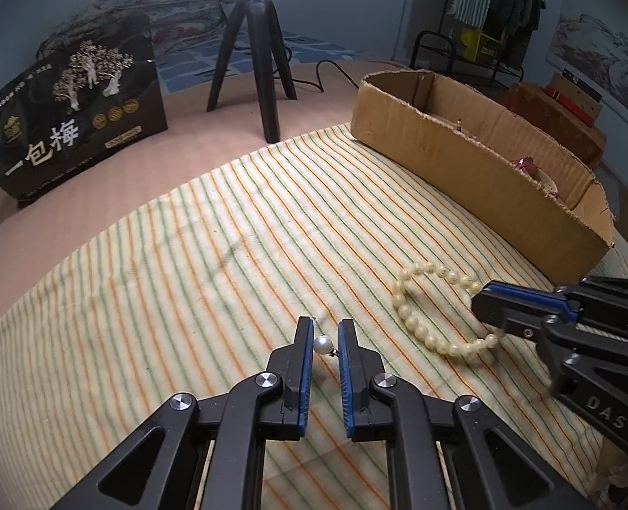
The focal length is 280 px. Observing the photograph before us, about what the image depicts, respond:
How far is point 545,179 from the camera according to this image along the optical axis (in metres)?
0.23

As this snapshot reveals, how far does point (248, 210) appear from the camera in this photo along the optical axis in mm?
187

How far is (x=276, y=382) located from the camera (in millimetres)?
77

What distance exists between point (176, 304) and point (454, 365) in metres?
0.16

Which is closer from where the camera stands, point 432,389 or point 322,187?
point 432,389

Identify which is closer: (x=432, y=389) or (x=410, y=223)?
(x=432, y=389)

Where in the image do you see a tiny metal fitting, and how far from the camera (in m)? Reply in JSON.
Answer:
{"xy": [323, 344], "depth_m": 0.117}

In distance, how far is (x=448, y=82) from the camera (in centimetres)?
27.4

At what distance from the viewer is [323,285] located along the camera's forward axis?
15.6cm

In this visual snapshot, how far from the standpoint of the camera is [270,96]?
0.785 feet

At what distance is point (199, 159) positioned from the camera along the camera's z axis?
230 millimetres

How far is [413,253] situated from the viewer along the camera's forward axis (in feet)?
0.57

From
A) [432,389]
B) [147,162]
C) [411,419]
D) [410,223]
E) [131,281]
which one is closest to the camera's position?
[411,419]

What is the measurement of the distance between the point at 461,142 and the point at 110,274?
256 millimetres

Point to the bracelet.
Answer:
(417, 314)

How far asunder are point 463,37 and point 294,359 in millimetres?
2371

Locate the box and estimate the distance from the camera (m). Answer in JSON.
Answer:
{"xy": [479, 180], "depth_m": 0.173}

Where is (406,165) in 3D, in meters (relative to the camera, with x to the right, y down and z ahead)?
(0.081, -0.079, 0.226)

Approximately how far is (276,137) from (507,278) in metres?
0.24

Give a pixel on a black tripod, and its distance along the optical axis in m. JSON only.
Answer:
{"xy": [255, 50], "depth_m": 0.209}

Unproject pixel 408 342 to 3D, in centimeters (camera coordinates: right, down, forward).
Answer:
(5.1, 4.7, 13.8)
